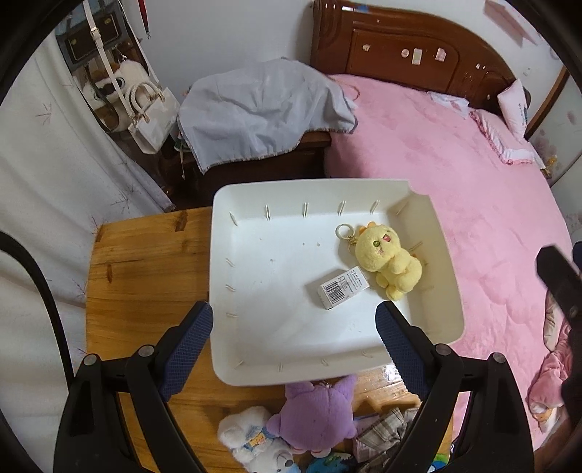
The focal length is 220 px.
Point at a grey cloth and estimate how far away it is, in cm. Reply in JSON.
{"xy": [255, 105], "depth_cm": 58.5}
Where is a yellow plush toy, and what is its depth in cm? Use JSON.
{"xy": [387, 259], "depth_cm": 28.1}
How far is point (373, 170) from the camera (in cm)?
54.6
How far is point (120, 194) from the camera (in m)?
0.472
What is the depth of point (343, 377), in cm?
25.1
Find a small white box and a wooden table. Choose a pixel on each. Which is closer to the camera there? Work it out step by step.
Small white box: pixel (344, 287), depth ≈ 28.2 cm
Wooden table: pixel (138, 261), depth ≈ 32.0 cm
Depths: 28.2 < 32.0
Closer to the camera: small white box
